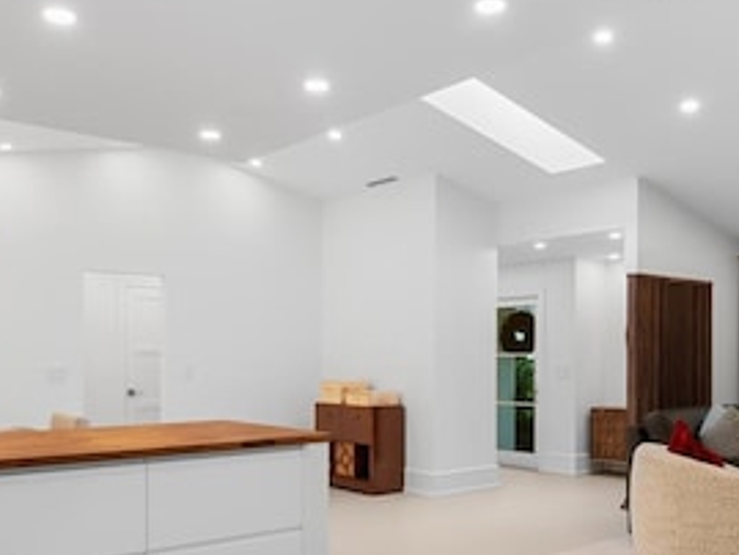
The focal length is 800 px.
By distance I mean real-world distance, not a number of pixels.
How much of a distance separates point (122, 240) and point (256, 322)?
4.98 ft

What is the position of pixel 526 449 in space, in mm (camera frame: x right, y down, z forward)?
(1842, 2043, 9222)

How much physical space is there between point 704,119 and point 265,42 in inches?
148

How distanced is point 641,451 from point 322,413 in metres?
4.18

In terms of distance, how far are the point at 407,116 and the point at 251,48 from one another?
2.97 m

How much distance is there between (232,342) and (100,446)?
4731 millimetres

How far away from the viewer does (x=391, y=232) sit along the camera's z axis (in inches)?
305

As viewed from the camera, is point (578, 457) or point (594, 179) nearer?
point (594, 179)

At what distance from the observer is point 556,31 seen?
3.62 metres

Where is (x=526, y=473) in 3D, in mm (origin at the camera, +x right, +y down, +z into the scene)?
(1735, 2196, 8652)

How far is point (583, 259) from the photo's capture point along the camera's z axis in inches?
351

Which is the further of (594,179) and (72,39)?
(594,179)

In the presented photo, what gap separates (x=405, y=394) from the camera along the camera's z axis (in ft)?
24.3

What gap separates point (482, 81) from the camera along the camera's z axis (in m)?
6.30

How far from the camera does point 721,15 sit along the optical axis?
4.71 meters

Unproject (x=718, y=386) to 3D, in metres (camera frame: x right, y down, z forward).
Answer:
(3.38, 1.08, 7.69)

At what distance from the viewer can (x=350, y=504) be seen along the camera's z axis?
675 centimetres

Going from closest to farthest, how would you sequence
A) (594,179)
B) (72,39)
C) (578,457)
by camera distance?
(72,39) → (594,179) → (578,457)

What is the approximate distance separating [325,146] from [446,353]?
214 cm

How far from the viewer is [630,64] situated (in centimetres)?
536

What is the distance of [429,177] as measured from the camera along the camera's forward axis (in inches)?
291

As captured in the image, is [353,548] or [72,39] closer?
[72,39]

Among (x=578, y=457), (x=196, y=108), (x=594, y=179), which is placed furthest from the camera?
(x=578, y=457)
